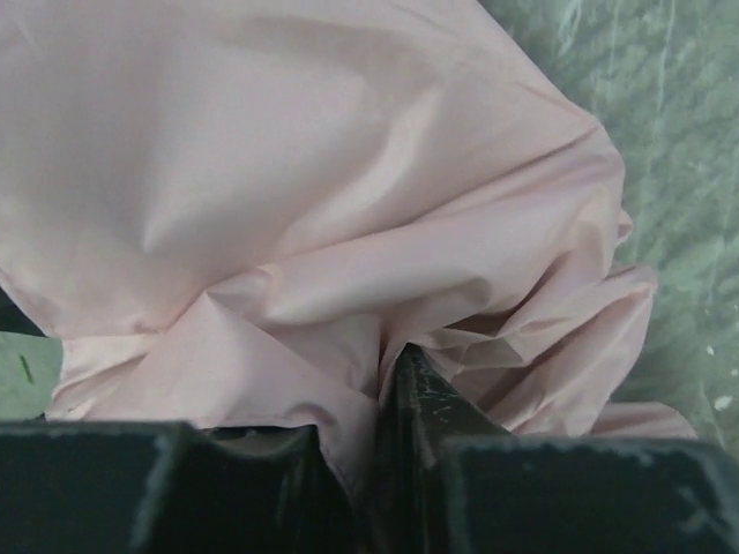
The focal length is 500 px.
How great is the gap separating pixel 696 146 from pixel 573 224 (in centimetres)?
8.1

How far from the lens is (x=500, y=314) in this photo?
0.466 feet

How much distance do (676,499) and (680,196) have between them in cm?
18.7

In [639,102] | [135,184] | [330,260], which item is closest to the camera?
[330,260]

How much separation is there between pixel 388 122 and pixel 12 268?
0.124m

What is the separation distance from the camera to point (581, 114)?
142 millimetres

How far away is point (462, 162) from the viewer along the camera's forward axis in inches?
5.52

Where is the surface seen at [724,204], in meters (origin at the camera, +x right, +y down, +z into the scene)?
(0.138, -0.028, 0.183)

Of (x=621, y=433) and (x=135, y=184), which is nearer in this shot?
(x=135, y=184)

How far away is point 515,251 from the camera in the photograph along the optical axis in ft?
0.429

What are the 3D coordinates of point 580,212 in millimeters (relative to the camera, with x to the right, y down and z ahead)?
(60, -18, 138)

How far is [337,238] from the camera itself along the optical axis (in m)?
0.142

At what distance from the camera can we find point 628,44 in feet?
0.542

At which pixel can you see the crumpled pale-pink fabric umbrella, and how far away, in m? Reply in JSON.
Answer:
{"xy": [293, 196], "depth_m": 0.139}

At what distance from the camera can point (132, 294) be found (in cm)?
14.7

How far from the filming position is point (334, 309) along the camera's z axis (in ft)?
0.401

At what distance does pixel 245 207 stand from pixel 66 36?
79mm
